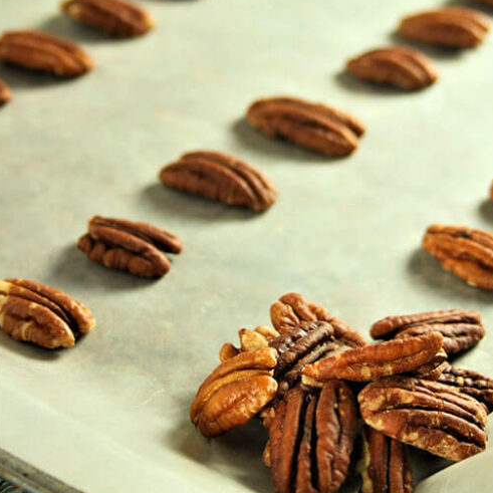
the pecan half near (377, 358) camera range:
0.43 meters
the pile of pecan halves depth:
0.43 meters
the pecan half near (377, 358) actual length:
0.03 meters
